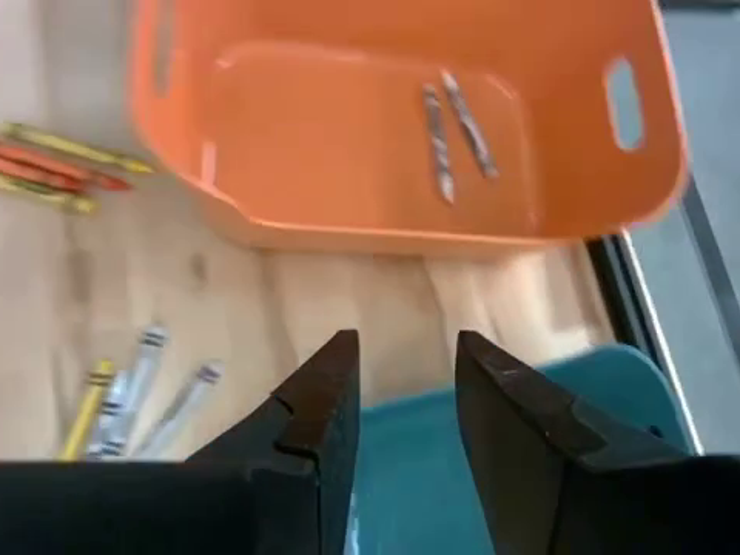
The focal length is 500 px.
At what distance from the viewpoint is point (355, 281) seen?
0.33m

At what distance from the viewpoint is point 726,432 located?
1342mm

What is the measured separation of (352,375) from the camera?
0.09 m

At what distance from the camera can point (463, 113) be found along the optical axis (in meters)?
0.38

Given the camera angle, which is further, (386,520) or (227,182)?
(227,182)

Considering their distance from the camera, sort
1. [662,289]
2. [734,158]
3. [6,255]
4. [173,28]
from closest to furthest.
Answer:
1. [173,28]
2. [6,255]
3. [662,289]
4. [734,158]

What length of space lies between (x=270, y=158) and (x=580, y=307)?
0.24 metres

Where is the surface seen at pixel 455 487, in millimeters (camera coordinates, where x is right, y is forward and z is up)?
(52, 307, -129)

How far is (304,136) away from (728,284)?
159.3 centimetres

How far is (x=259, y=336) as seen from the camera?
12.03 inches

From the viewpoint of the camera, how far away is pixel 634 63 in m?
0.30

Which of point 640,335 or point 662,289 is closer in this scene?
point 640,335

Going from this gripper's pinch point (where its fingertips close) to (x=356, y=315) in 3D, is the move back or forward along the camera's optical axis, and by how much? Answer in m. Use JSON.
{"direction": "forward", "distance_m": 0.214}

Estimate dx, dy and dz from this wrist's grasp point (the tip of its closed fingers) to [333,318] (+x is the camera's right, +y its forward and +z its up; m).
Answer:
(-0.034, 0.210, -0.008)

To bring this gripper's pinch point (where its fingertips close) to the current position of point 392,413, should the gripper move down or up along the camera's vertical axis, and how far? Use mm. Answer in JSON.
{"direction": "down", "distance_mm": 62}

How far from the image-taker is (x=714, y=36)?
1.76m

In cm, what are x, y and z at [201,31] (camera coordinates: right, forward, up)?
(-10.2, 30.1, 14.9)

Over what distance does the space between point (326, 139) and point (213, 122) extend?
0.07 m

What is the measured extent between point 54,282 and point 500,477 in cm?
29.1

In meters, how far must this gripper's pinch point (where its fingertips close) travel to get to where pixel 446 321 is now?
0.23

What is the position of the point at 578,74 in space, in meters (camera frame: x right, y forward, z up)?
(0.142, 0.337, 0.137)

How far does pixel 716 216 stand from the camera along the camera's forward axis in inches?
60.54

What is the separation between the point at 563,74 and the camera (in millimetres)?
349

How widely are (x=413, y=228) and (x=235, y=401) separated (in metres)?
0.16

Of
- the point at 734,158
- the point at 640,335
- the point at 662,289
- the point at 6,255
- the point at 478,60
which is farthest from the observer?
the point at 734,158

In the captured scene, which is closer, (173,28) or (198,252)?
(173,28)

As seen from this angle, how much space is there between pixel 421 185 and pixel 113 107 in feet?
0.69
